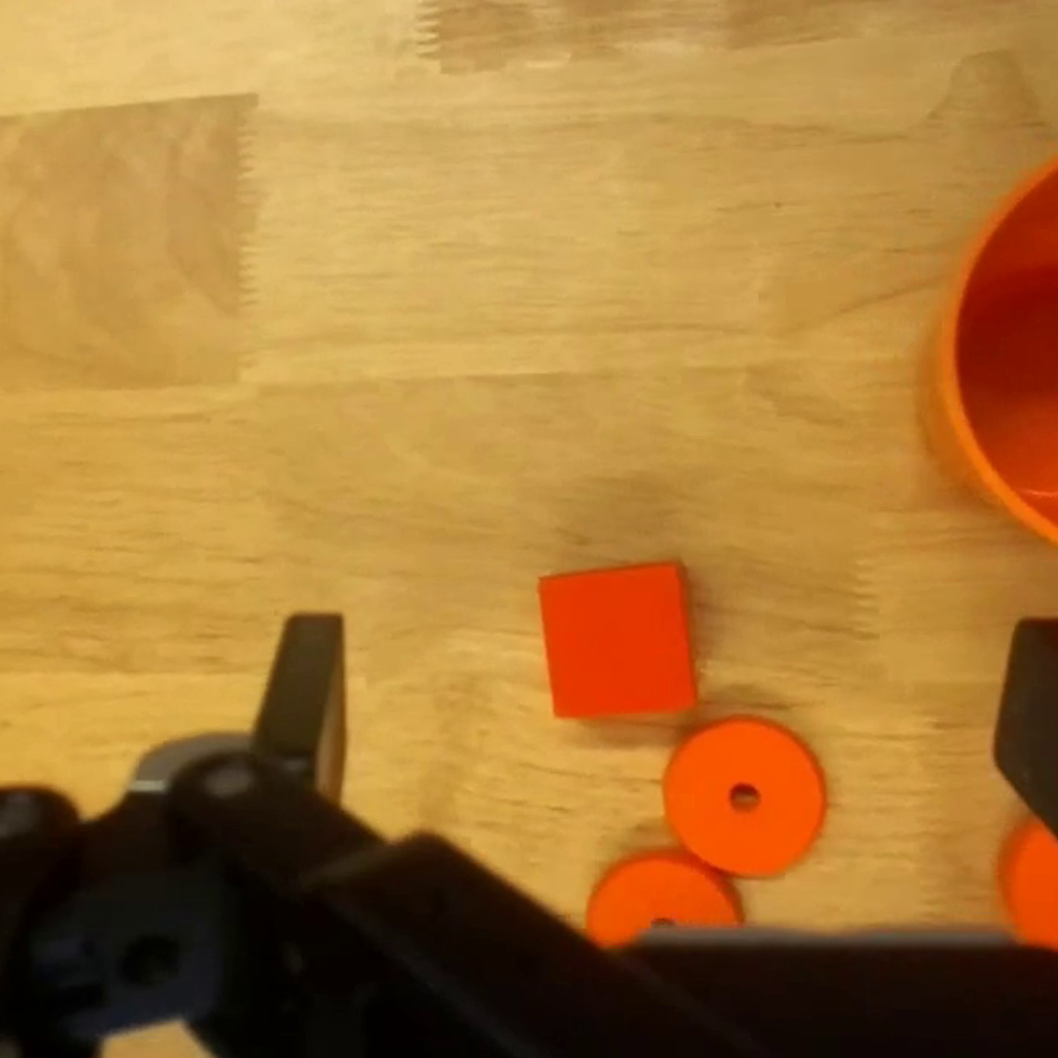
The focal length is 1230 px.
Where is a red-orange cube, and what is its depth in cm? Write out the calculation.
Location: (611, 609)
Edges: (610, 569), (625, 713)
Span in the image = √((625 - 610)² + (713 - 569)²) = 145 px
Real span ≈ 3.2 cm
Depth = focal length × real span / span in the image = 1230 × 3.2 / 145 = 27.1 cm
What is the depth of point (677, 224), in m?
0.302
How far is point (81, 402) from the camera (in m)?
0.334
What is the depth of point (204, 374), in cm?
32.7
